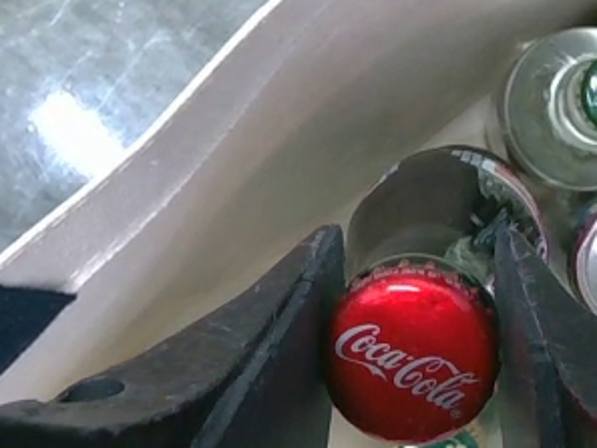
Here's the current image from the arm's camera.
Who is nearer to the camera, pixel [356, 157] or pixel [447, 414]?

pixel [447, 414]

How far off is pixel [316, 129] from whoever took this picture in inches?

10.7

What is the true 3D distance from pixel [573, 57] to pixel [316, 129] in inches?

3.7

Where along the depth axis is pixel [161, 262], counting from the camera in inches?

8.9

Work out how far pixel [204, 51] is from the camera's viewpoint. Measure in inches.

16.6

